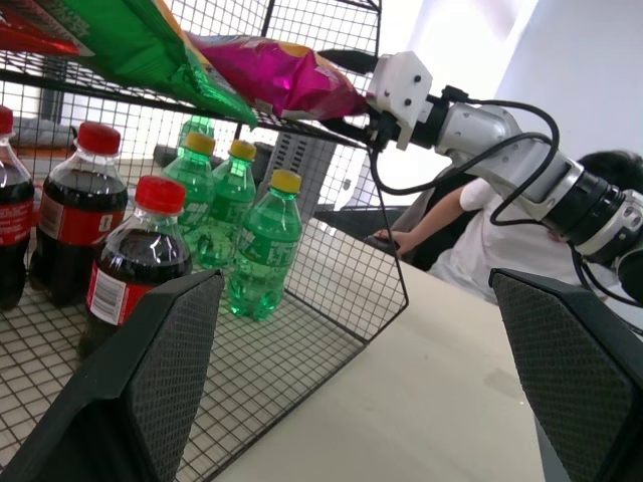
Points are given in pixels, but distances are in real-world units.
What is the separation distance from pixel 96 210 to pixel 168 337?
279mm

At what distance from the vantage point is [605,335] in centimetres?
6.5

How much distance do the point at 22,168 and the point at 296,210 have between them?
0.218 metres

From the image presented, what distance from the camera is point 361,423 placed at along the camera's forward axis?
0.336m

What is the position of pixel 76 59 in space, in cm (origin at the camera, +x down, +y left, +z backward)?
(-7.5, 9.7, -15.6)

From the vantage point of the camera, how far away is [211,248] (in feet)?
1.423

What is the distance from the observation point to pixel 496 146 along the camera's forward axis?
0.332 meters

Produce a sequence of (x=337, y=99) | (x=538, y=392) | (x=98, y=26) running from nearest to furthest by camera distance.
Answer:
(x=538, y=392)
(x=98, y=26)
(x=337, y=99)

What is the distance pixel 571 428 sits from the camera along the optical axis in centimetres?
7.1

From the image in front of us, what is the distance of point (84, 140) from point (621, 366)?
1.078 ft

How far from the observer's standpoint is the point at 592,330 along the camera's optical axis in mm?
67

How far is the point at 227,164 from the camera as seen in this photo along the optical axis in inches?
16.19

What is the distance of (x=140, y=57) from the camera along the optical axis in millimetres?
160

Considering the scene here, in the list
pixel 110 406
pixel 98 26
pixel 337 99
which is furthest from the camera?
pixel 337 99

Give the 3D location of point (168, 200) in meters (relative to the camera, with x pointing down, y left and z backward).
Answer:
(-0.027, 0.091, -0.239)

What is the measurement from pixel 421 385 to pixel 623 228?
0.776 ft

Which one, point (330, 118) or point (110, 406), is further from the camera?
point (330, 118)

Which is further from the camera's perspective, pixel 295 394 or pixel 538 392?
pixel 295 394

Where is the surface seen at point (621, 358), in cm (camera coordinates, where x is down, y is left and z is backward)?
(1.8, -4.7, -6.1)

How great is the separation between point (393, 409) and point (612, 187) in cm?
27.4

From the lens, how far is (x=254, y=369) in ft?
1.161

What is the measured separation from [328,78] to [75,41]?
18.8 centimetres

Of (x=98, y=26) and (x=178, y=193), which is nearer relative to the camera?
(x=98, y=26)
